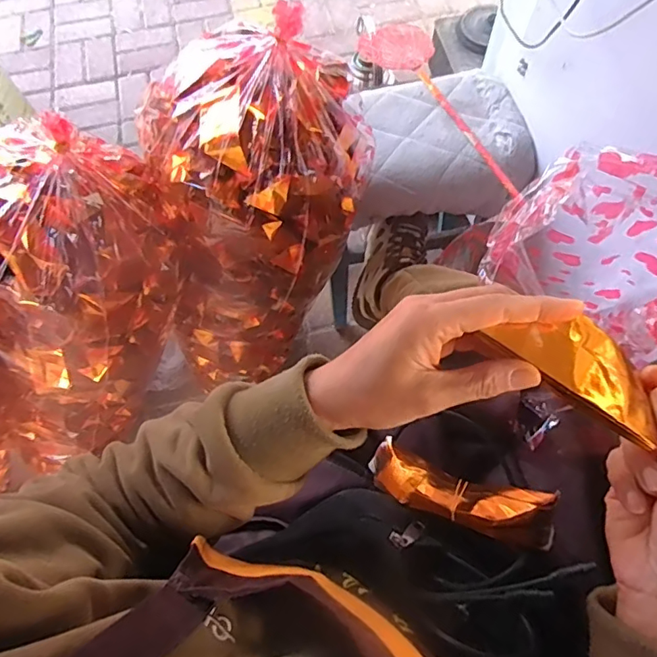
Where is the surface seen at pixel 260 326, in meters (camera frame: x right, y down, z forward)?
(-0.107, -0.004, 0.802)

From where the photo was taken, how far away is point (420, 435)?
475mm

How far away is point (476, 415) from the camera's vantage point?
484 mm

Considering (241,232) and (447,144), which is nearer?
(241,232)

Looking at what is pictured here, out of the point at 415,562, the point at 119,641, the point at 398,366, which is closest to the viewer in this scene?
the point at 119,641

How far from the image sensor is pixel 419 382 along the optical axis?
0.280 meters

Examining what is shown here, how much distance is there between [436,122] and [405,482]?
2.050ft

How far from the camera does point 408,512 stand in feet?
1.343

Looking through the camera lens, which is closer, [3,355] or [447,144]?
[3,355]

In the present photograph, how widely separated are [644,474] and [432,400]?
0.397ft

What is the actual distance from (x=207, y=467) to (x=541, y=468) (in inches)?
12.00

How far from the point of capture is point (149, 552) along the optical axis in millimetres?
346

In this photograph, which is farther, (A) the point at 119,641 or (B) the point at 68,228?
(B) the point at 68,228

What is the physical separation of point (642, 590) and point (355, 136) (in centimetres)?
53.6

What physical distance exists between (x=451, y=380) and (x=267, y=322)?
544 mm

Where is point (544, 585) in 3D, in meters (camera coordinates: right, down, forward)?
(0.151, 0.180, 0.358)

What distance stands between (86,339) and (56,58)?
1320mm

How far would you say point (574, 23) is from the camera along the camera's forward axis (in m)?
0.622

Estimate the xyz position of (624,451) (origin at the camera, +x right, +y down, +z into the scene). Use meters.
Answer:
(0.169, 0.070, 0.292)

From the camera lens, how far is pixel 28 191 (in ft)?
1.830

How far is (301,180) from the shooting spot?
543 mm

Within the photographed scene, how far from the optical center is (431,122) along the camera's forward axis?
82.8 cm

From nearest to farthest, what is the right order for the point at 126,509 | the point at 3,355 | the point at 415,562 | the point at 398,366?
the point at 398,366
the point at 126,509
the point at 415,562
the point at 3,355
